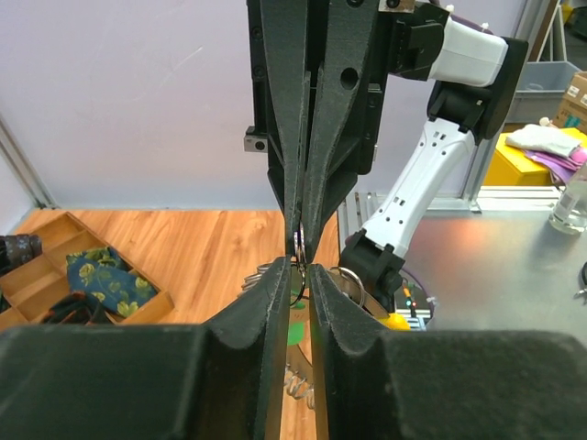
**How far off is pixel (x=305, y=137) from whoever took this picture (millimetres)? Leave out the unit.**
161

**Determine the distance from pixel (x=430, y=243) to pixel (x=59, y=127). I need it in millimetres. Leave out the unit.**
815

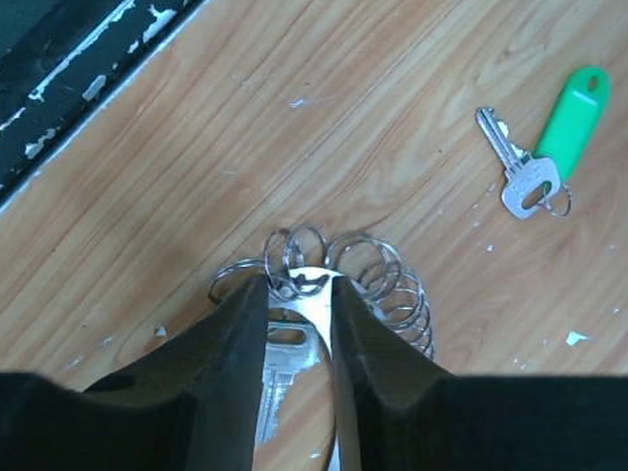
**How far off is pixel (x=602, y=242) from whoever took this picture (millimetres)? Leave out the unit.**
236

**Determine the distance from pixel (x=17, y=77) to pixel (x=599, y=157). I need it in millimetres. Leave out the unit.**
213

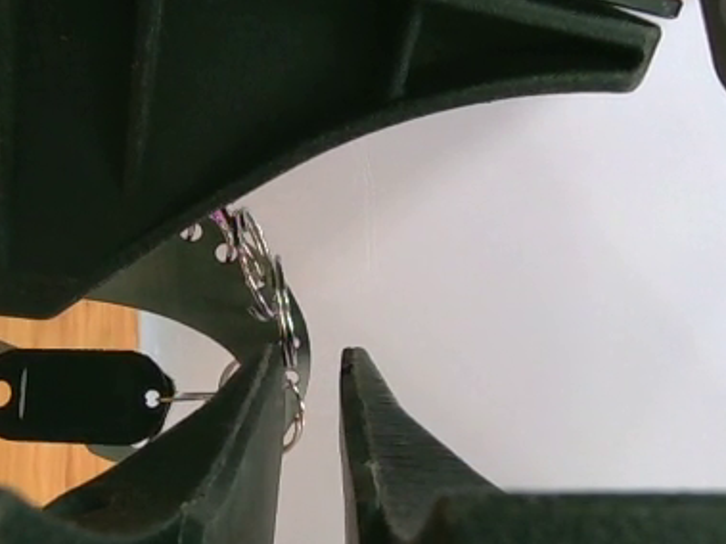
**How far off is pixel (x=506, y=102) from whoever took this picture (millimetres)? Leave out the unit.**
765

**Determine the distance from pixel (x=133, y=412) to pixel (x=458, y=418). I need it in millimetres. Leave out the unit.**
583

